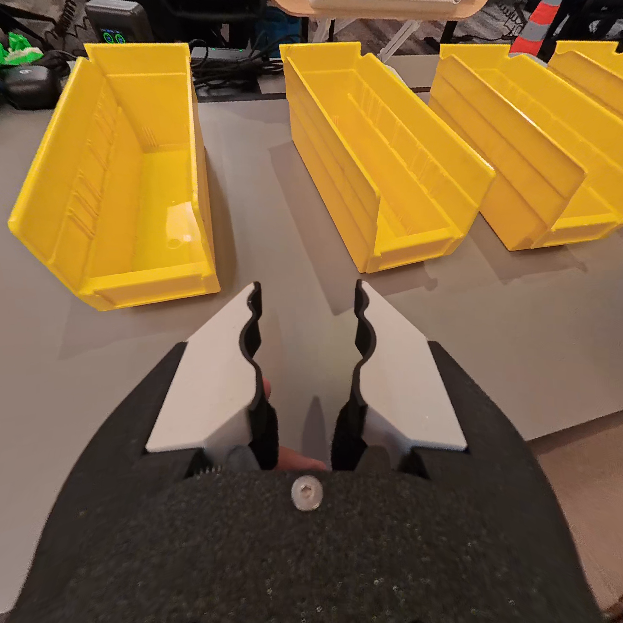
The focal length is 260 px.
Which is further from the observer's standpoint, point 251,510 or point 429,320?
point 429,320

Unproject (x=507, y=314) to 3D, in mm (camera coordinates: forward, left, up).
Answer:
(263, -198, -3)

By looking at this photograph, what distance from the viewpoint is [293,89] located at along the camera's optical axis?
1.018ft

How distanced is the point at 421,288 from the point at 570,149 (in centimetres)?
24.9

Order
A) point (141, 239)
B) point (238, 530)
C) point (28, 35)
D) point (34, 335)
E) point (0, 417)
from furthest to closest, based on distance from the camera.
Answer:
point (28, 35)
point (141, 239)
point (34, 335)
point (0, 417)
point (238, 530)

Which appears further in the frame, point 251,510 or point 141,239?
point 141,239

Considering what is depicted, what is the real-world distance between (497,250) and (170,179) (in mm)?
409

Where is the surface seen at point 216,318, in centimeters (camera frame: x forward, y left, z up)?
(10.4, 3.8, -0.3)

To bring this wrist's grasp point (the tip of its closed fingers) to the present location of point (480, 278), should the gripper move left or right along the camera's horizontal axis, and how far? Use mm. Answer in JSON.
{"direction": "right", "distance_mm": 183}

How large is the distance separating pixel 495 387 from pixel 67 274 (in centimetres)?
34.2

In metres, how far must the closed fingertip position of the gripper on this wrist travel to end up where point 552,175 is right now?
0.262

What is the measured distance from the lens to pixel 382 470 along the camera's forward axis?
5.6 centimetres

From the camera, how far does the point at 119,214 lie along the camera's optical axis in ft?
0.856

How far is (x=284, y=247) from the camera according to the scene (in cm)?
28.9

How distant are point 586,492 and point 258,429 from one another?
304 millimetres

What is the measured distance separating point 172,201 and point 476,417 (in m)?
0.359

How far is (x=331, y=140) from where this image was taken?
0.772 feet

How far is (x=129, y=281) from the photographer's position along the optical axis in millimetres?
197

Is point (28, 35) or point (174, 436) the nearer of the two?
point (174, 436)

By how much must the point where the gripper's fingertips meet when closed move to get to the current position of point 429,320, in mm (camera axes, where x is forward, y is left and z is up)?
(102, -115, -23)

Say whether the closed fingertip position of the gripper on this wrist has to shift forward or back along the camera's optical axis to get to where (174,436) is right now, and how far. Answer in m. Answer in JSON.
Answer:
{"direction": "back", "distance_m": 0.089}

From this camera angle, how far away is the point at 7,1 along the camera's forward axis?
2.206 m

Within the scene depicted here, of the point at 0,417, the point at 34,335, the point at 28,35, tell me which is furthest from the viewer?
the point at 28,35

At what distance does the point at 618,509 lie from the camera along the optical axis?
8.33 inches

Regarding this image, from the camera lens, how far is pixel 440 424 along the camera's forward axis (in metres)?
0.066

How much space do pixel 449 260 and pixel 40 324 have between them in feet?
1.323

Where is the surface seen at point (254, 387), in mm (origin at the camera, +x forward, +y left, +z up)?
(75, 16, -22)
